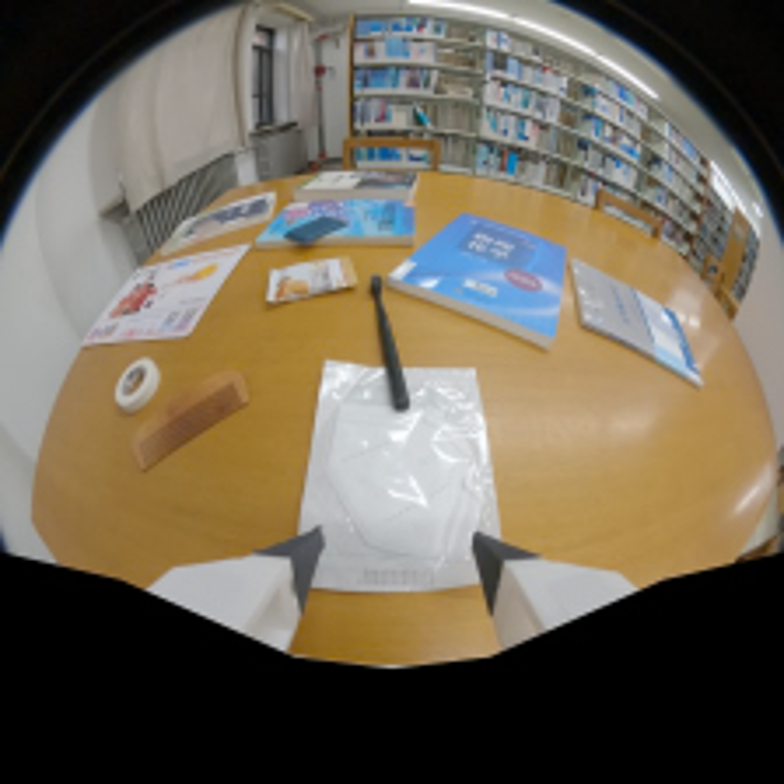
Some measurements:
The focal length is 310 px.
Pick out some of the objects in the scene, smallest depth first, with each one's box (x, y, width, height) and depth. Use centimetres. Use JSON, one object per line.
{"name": "white mask package", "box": [301, 360, 199, 232], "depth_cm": 20.6}
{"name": "brown wooden comb", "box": [133, 371, 115, 98], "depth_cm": 25.5}
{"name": "black toothbrush", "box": [371, 276, 39, 134], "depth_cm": 27.0}
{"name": "small snack packet", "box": [266, 259, 91, 45], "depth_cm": 35.3}
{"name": "magazine", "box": [84, 245, 164, 101], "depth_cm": 36.2}
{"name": "blue book", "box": [388, 214, 179, 132], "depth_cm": 36.3}
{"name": "blue book", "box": [256, 200, 160, 48], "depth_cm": 45.0}
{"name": "magazine", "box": [161, 192, 115, 64], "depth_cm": 52.7}
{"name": "wooden chair", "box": [343, 136, 98, 36], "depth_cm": 87.0}

